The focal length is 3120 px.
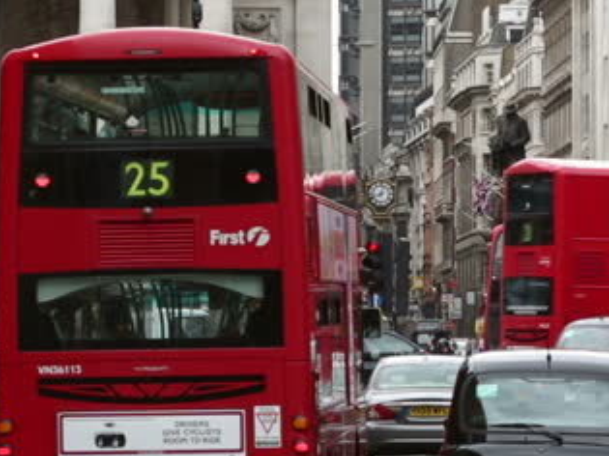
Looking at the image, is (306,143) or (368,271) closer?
(306,143)

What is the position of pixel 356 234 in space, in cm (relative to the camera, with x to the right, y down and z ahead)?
(48, 6, 2882)

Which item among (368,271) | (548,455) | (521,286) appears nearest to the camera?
(548,455)

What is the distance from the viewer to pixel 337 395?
25747 mm

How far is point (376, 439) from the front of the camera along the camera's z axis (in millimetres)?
37589

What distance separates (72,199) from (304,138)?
1.92 m

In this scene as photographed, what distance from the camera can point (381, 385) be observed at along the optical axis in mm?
38242

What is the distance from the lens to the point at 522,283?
156ft

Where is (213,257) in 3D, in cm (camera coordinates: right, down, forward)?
(-68, 22, 2327)

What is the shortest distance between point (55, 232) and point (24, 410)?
1350 mm

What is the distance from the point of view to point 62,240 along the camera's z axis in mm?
23324

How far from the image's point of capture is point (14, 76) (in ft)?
77.9

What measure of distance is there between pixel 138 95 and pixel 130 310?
169cm

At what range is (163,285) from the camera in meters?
23.4

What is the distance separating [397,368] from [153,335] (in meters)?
15.3

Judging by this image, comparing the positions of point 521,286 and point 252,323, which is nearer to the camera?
point 252,323

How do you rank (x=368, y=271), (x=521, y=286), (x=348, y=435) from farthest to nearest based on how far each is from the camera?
(x=521, y=286), (x=368, y=271), (x=348, y=435)

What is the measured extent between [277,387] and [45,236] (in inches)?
81.7

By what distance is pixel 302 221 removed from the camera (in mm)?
23492

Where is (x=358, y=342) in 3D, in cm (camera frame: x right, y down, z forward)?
(50, 106, 2869)

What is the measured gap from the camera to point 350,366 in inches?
1073

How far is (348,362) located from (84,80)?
177 inches
